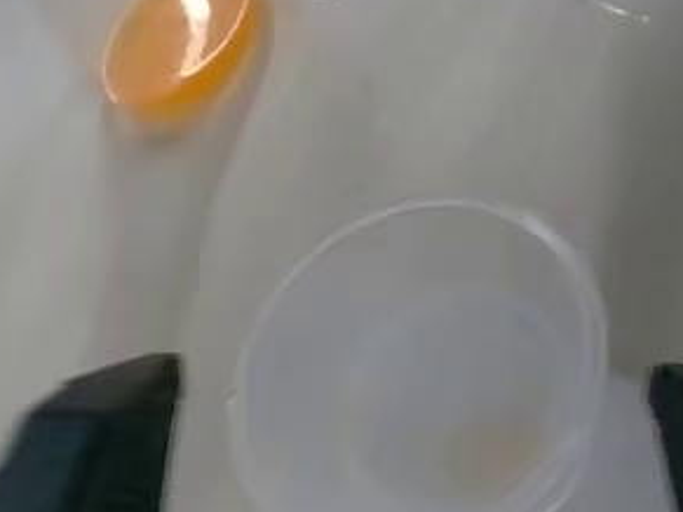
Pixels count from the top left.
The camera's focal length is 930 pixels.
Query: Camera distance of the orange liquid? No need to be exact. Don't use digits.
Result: Forty-seven centimetres.
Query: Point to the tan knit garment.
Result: Tan knit garment not found.
